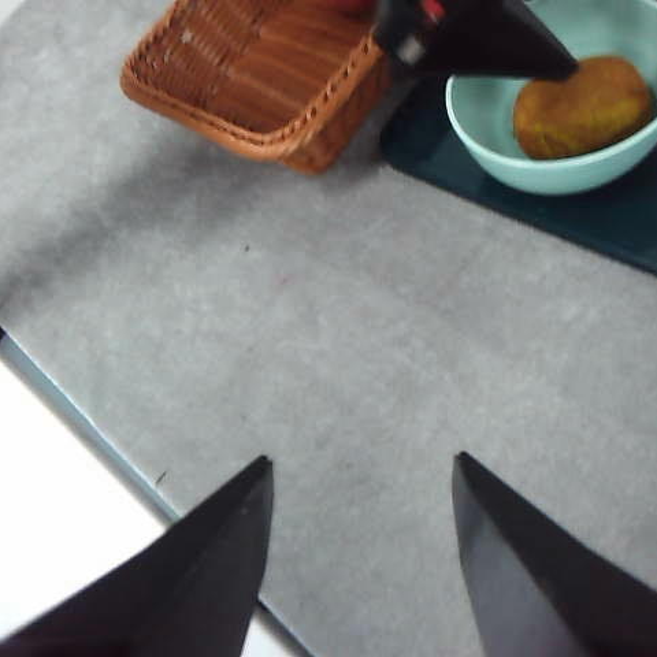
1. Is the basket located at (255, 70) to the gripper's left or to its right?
left
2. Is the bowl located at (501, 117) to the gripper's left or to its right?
right
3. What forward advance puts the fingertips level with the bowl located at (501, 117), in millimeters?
282 millimeters
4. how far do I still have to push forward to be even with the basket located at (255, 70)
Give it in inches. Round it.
16 inches
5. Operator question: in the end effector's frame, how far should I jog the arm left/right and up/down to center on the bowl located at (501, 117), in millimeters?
right 83 millimeters / up 55 millimeters
